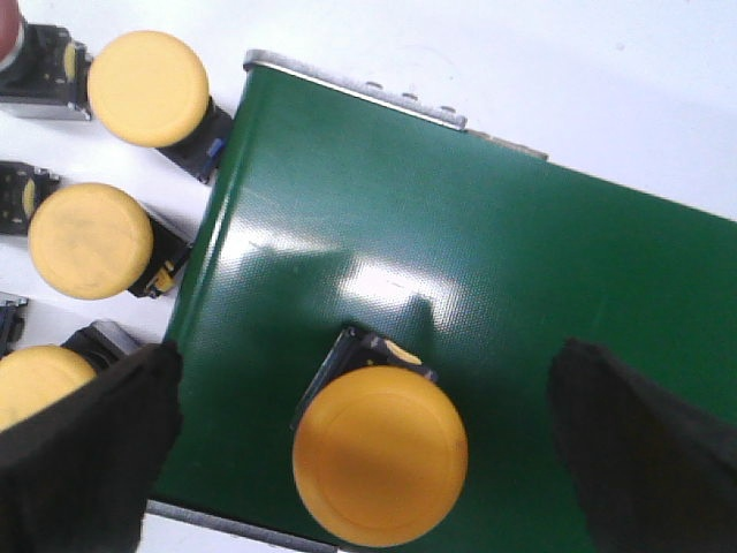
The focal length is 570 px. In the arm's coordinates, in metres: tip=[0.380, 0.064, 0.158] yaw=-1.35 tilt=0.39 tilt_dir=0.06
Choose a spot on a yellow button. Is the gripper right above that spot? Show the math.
Yellow button: at (380, 455)
Where the gripper would land: (359, 390)
Offset right in the picture ≈ 0.005 m
Offset up in the picture ≈ -0.014 m
Picture right, in the arm's axes = (cos(yaw), sin(yaw)) = (cos(-1.35), sin(-1.35)) = (0.219, -0.976)
Picture up, in the arm's axes = (-sin(yaw), cos(yaw)) = (0.976, 0.219)
Move = offset right × picture right + offset up × picture up = 0.005 × (0.219, -0.976) + (-0.014) × (0.976, 0.219) = (-0.013, -0.008) m
Target = tip + move = (0.380, 0.064) + (-0.013, -0.008) = (0.367, 0.056) m
Length of the move = √((-0.013)² + (-0.008)²) = 0.015 m
Lined up (within 0.02 m)? 0.015 < 0.02, so yes
